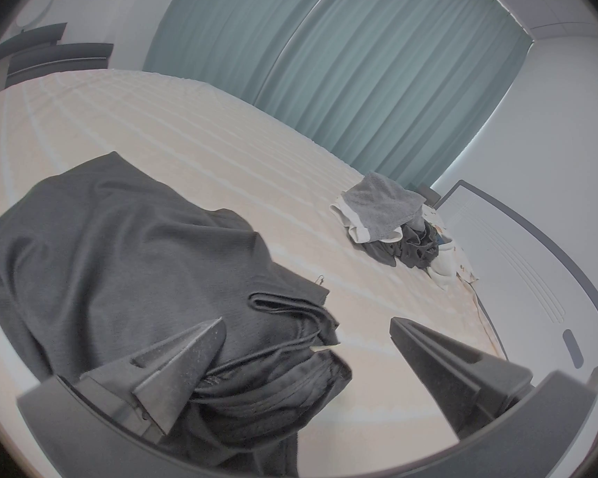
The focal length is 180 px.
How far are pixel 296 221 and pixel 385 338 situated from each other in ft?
0.69

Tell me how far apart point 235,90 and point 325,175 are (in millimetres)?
1452

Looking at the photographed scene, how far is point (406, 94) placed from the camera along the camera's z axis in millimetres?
1029

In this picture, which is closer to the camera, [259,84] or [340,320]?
[340,320]

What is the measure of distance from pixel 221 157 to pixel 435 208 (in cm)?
144.3

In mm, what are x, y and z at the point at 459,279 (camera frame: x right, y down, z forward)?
(783, 203, 679)

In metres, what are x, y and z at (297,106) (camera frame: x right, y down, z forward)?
(-0.020, -1.095, 1.280)

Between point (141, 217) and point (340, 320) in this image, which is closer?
point (141, 217)

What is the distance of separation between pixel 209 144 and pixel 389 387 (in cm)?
47.9

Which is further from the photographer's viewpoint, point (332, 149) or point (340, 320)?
point (332, 149)

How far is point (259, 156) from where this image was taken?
0.40 meters

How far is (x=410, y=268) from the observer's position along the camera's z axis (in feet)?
1.37

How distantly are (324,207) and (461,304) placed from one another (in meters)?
0.57

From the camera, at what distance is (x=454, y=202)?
3.222 feet

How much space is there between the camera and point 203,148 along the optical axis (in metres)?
0.29

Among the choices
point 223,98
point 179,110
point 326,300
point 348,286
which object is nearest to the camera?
point 326,300

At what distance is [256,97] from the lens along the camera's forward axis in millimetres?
1281

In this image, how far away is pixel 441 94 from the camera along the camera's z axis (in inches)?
36.88

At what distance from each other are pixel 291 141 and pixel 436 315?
2.662 feet

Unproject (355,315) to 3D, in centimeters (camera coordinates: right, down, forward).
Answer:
(6.9, 9.5, 20.5)

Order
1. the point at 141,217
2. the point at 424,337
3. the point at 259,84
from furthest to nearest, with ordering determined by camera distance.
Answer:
the point at 259,84 → the point at 141,217 → the point at 424,337

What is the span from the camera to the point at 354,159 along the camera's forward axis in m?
1.44

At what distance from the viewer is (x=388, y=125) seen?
1213 millimetres
